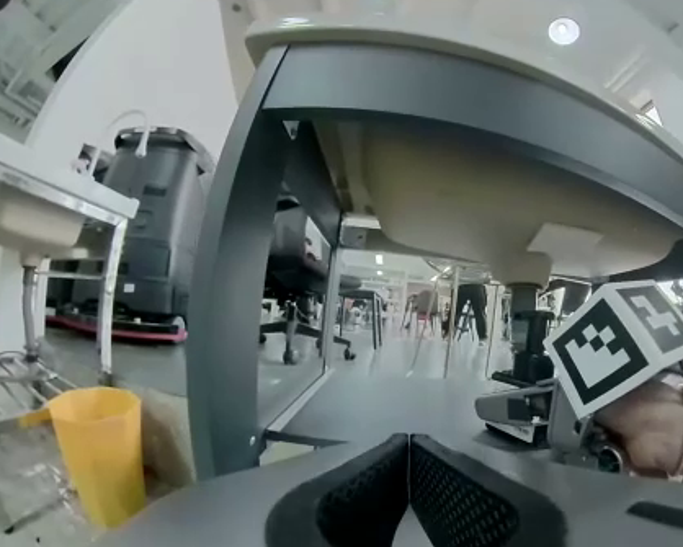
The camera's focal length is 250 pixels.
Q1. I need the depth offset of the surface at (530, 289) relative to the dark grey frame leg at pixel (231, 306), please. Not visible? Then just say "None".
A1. 113 millimetres.

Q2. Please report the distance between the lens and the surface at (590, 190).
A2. 150 millimetres.

